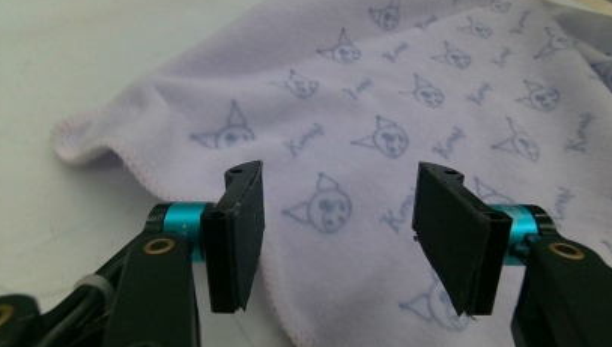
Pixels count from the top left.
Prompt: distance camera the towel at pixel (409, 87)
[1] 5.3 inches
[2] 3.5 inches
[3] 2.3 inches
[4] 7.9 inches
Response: [4] 7.9 inches

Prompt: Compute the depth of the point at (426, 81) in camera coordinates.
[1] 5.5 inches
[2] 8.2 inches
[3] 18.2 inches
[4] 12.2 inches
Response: [2] 8.2 inches

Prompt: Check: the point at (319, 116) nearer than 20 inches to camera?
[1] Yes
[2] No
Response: [1] Yes

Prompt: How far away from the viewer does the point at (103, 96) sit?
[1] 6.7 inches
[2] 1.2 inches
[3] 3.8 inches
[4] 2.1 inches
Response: [1] 6.7 inches

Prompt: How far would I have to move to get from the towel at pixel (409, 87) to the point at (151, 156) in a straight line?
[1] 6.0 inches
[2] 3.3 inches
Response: [1] 6.0 inches

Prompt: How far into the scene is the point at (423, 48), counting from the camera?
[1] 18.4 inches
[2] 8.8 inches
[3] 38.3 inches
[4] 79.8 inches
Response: [2] 8.8 inches

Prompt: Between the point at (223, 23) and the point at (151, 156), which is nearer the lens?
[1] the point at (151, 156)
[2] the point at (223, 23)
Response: [1] the point at (151, 156)

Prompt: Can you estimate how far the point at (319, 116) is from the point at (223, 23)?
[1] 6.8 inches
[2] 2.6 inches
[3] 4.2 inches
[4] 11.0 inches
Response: [3] 4.2 inches

